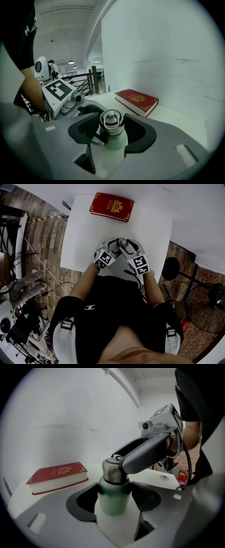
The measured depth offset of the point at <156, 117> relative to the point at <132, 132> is 14.3 cm.
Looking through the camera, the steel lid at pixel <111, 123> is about 8.2 cm away.
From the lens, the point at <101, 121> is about 8.6 cm away.
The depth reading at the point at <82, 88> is 205.5 cm.
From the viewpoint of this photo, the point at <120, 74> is 59.2 cm away.
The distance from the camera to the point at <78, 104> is 12.8 cm.
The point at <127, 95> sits 37.7 cm from the camera.
